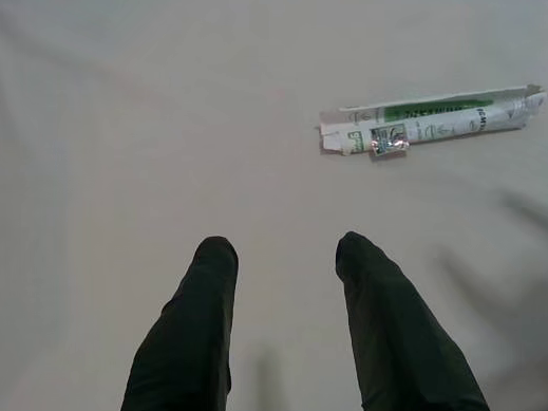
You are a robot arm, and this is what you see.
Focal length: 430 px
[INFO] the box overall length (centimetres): 13.6
